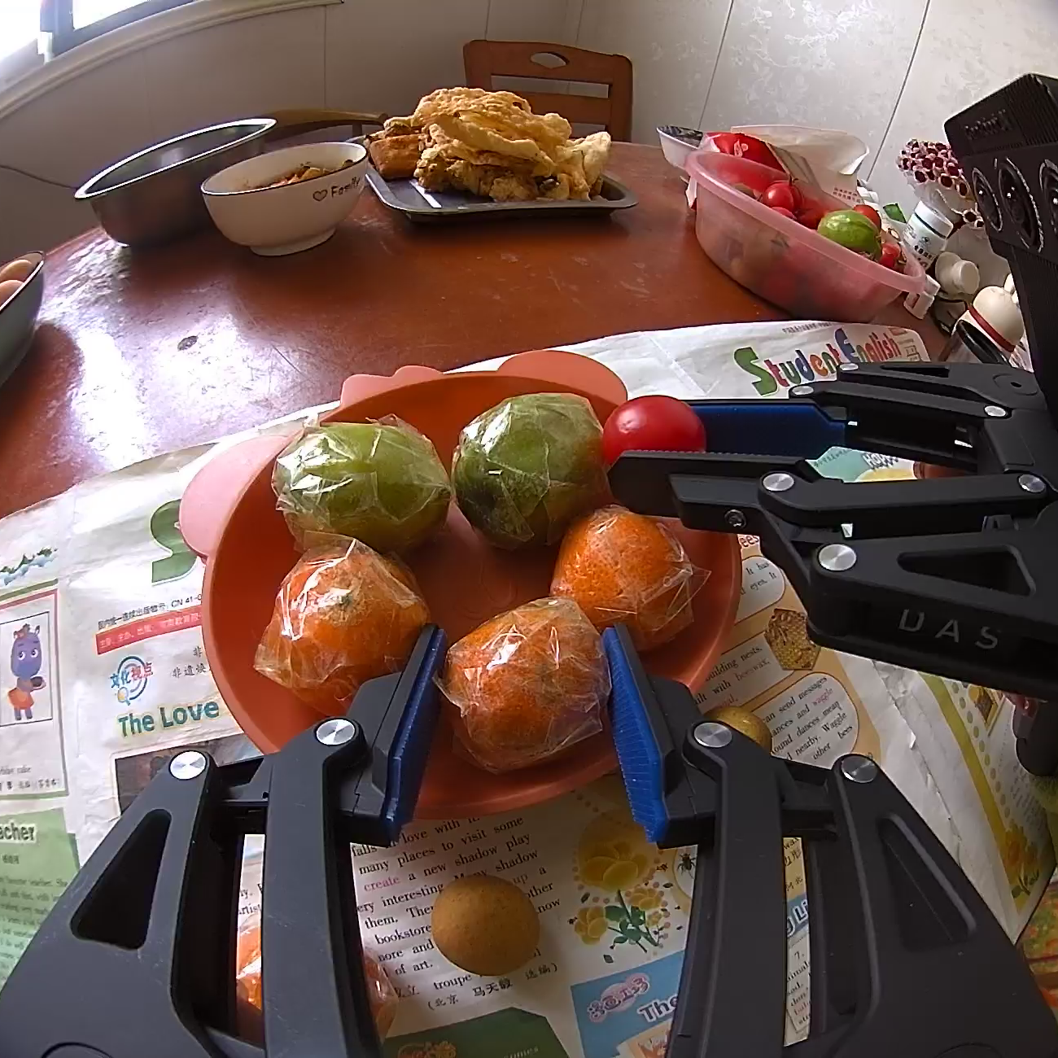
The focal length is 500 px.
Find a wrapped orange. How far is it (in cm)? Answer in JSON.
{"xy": [522, 684], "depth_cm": 10.0}
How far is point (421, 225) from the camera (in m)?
0.306
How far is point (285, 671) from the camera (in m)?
0.103
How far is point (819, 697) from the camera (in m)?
0.145
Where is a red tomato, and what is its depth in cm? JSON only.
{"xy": [653, 428], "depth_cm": 13.4}
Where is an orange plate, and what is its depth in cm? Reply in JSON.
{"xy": [238, 587], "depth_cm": 12.1}
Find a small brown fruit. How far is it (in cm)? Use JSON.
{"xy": [486, 924], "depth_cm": 8.4}
